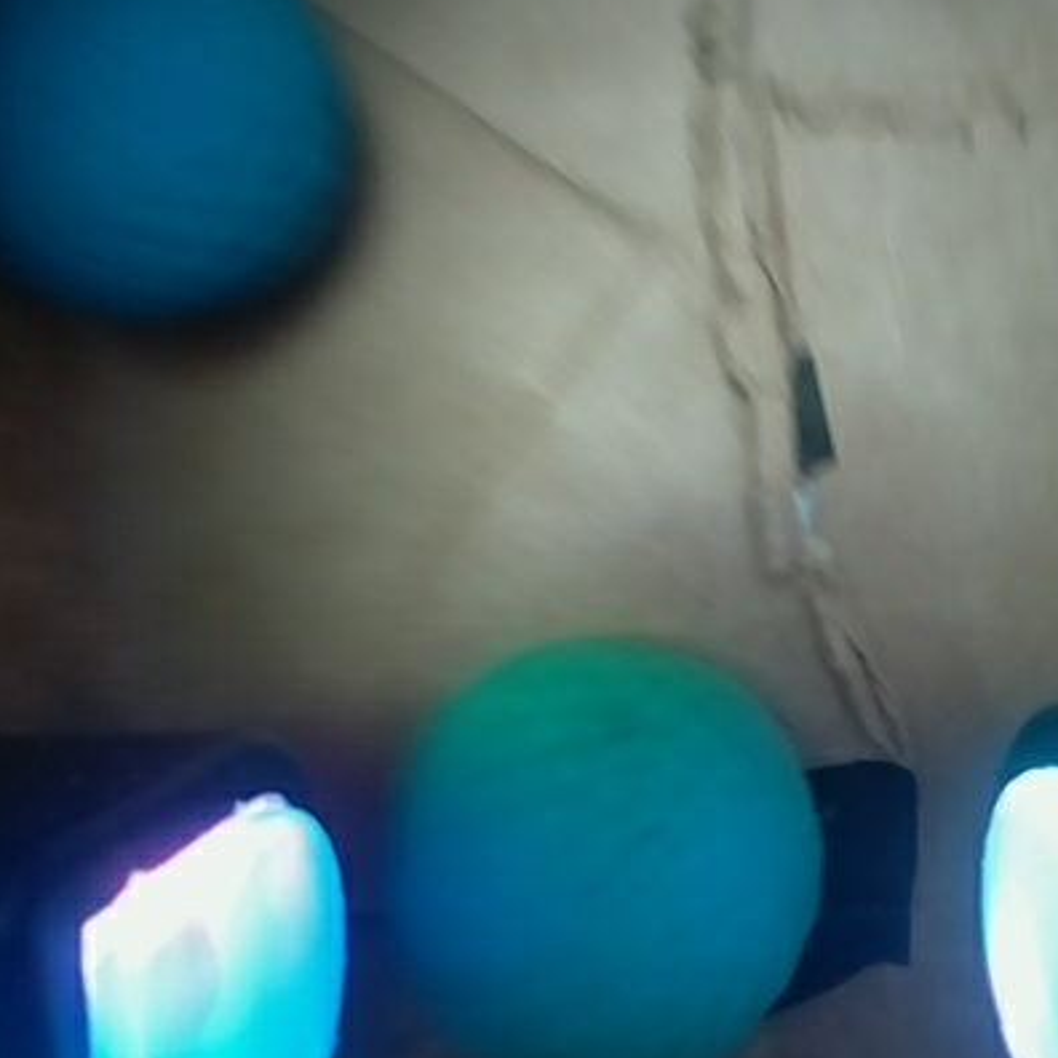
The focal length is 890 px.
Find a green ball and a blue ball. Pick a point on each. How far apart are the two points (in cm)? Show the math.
Green ball: at (605, 877), depth ~ 7.5 cm
Blue ball: at (148, 148), depth ~ 8.0 cm
Difference in the image plane ~ 7.8 cm
Depth difference = 8.0 - 7.5 = 0.5 cm
Distance = sqrt(difference in the image plane**2 + depth difference**2) = sqrt(7.8**2 + 0.5**2) = 7.8 cm
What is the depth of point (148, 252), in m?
0.084
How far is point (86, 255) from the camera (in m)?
0.082
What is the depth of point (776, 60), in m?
0.103
